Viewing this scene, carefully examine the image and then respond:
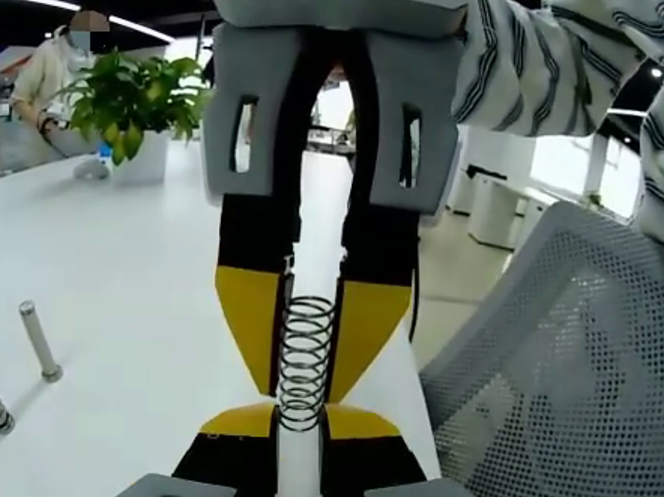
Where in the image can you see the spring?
[304, 367]

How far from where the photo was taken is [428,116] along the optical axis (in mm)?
91

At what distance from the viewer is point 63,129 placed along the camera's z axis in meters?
0.931

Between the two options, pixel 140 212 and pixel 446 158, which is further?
pixel 140 212

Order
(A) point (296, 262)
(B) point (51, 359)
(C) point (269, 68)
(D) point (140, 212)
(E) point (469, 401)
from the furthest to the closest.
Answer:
(D) point (140, 212) → (A) point (296, 262) → (E) point (469, 401) → (B) point (51, 359) → (C) point (269, 68)

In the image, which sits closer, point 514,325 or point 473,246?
point 514,325

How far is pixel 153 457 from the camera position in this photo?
122 mm

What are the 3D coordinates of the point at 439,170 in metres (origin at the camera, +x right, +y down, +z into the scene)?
(0.033, -0.024, 0.092)

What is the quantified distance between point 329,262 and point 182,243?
0.190 m

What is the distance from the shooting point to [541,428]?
0.137 meters

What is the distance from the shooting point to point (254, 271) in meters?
0.094

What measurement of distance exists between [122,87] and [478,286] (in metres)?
2.499

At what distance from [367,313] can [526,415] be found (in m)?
0.153

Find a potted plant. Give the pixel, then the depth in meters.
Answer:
[134, 101], 0.511 meters

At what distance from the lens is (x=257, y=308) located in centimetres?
9.5

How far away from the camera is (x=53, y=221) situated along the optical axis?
1.226 ft

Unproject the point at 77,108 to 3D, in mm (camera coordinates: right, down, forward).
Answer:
(-569, -328, 498)

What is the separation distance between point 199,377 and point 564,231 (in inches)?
10.33

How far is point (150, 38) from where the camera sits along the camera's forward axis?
13.147 feet
